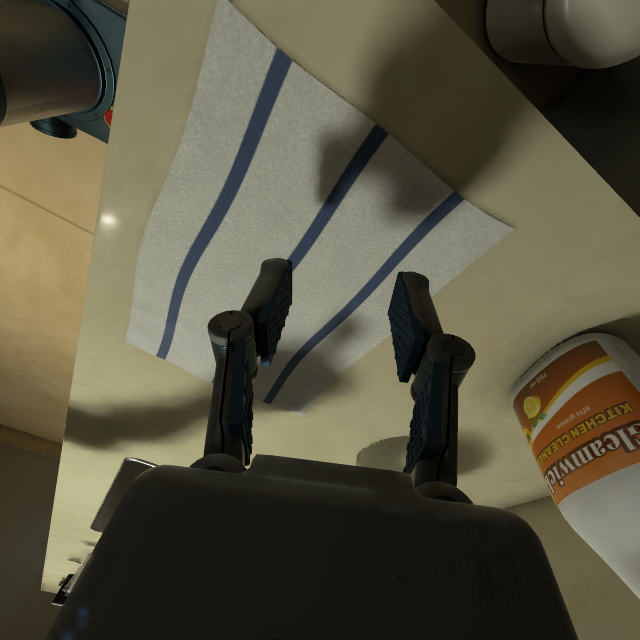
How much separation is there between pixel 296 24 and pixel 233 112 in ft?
0.167

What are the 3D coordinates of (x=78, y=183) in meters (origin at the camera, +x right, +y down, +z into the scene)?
(-0.895, -0.506, 1.146)

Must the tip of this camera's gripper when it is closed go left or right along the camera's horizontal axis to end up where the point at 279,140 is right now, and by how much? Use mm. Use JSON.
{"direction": "left", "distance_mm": 32}

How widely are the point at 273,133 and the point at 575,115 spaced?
0.973 meters

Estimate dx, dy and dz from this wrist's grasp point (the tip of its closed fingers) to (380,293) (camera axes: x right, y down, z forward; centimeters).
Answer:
(3.8, -1.4, 10.4)

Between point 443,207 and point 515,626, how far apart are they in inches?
7.68

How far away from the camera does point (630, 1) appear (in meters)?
0.476

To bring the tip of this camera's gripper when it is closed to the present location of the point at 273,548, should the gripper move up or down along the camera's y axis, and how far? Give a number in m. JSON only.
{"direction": "down", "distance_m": 0.041}

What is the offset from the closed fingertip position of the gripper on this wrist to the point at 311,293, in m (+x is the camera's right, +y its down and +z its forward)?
(-0.016, -0.014, 0.110)

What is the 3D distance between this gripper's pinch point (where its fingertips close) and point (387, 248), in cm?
9.8

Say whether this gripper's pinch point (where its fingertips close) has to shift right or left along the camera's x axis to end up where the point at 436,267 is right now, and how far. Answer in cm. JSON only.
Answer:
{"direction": "right", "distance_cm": 7.4}

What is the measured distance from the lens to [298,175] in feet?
0.621

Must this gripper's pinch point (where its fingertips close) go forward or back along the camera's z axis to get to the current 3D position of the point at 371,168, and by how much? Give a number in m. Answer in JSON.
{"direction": "forward", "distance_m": 0.047}

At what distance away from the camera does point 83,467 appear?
0.532 meters

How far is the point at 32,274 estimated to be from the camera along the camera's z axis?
1.452 meters

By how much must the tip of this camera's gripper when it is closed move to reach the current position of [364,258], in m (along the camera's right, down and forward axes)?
(0.023, -0.037, 0.085)

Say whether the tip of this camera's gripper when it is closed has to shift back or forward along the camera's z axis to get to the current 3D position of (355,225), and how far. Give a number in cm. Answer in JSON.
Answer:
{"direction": "forward", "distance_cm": 7.1}

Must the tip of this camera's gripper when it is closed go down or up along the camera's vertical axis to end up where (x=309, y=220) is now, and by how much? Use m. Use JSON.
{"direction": "up", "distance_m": 0.060}

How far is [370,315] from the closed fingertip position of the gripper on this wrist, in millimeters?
124

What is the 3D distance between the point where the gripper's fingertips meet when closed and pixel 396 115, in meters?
0.112
